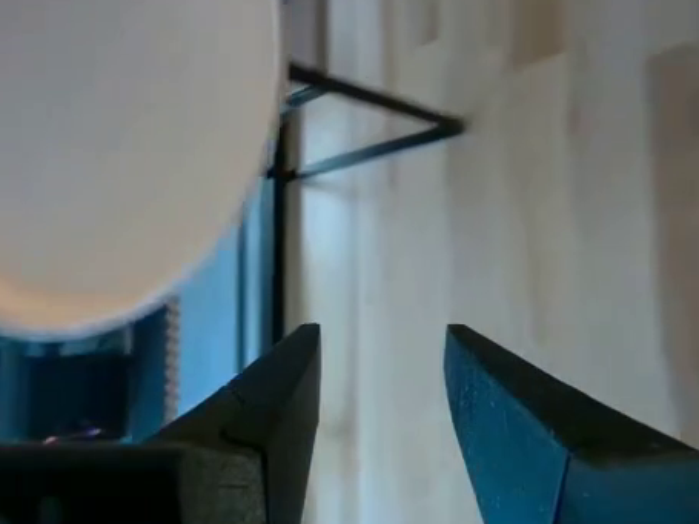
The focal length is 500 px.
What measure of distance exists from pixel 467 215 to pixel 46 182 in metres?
0.263

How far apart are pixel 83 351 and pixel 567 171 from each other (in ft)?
9.601

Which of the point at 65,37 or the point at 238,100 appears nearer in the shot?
the point at 238,100

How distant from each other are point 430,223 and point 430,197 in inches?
0.79

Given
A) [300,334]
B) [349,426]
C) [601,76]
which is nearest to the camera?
[300,334]

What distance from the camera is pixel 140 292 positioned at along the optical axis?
16.9 centimetres

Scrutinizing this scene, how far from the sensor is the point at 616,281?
0.288m

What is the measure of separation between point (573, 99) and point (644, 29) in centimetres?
5.0

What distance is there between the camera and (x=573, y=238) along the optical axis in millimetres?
306

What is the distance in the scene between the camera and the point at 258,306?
1.650 ft

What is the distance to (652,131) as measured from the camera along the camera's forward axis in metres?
0.279

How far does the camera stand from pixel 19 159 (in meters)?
0.193

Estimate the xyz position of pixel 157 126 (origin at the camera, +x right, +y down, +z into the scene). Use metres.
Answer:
(-0.068, -0.048, 0.175)

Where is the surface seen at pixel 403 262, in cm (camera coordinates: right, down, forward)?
(4.3, 0.0, 39.8)

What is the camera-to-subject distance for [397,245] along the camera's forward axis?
0.403 metres

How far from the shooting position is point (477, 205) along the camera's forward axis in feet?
1.162

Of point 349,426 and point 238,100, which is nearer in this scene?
point 238,100
